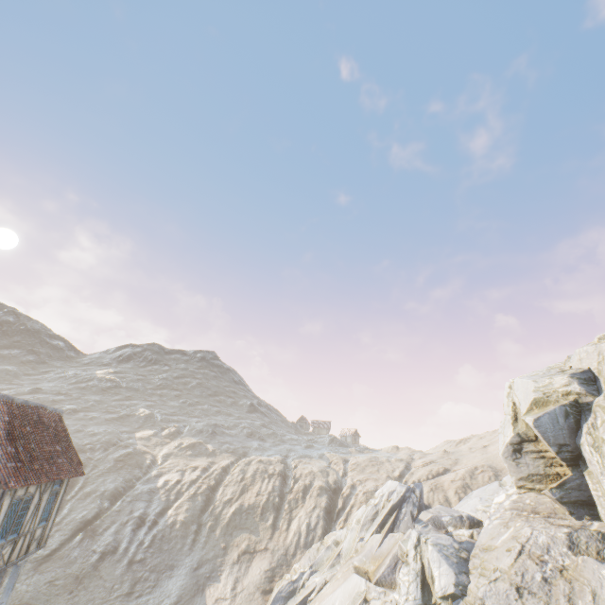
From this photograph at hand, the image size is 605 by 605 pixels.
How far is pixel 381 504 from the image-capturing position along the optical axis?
96.0 feet

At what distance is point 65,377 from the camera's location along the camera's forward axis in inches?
3059

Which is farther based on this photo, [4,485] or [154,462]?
[154,462]

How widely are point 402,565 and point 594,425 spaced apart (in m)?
15.4

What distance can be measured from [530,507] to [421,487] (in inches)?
365

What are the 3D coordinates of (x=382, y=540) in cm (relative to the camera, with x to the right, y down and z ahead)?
(673, 2004, 2550)

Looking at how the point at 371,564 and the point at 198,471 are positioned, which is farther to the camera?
the point at 198,471

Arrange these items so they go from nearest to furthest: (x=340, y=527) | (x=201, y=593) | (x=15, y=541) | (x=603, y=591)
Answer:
1. (x=15, y=541)
2. (x=603, y=591)
3. (x=201, y=593)
4. (x=340, y=527)

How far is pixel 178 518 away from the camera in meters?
34.6

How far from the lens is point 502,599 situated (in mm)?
16375

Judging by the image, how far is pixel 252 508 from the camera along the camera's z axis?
1503 inches

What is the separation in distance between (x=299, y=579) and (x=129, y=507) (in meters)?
21.4

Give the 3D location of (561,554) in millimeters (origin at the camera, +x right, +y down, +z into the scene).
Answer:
(14248, 13832, 16609)

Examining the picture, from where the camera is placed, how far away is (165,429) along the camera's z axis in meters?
62.0

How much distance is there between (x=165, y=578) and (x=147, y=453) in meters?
25.0

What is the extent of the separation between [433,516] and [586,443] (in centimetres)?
1315

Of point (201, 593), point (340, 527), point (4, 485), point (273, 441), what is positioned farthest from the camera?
point (273, 441)

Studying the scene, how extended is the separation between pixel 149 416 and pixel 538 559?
67967mm

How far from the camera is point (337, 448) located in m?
70.5

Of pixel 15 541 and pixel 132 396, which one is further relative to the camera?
pixel 132 396

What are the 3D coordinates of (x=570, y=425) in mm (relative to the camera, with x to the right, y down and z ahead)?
(16944, 7799, 19125)

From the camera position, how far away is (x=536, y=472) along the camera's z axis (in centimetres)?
2125

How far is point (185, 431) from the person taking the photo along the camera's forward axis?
62.8m
